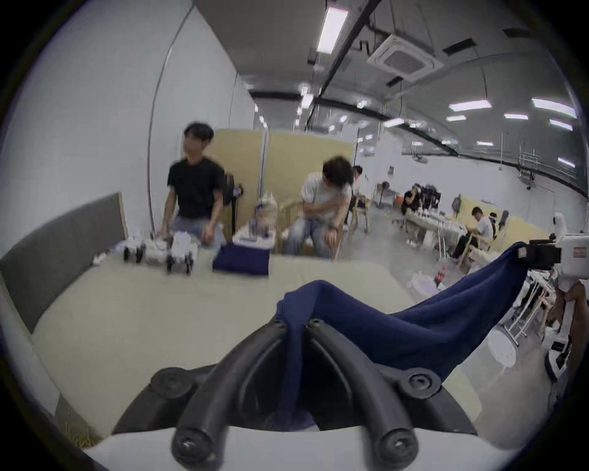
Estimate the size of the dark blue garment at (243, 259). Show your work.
Real size ≈ 29.2 cm
Opposite edges: (216, 256), (268, 263)
Apparent size = √((268 − 216)² + (263 − 256)²) = 52 px
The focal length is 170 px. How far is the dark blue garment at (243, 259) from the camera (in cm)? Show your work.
Depth = focal length × real size ÷ apparent size = 170 × 29.2 ÷ 52 = 95.5 cm
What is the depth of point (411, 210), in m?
3.825
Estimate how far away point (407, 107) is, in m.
4.998
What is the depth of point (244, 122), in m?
3.956
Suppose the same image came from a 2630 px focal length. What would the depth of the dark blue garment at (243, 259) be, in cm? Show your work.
Depth = focal length × real size ÷ apparent size = 2630 × 29.2 ÷ 52 = 1476.8 cm
